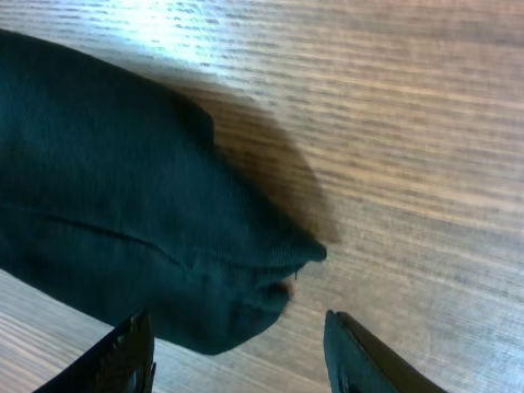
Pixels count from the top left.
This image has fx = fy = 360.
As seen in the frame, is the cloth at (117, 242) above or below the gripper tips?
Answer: Above
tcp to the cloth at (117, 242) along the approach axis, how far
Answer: 0.050 m
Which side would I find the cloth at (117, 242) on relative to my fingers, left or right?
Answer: Left
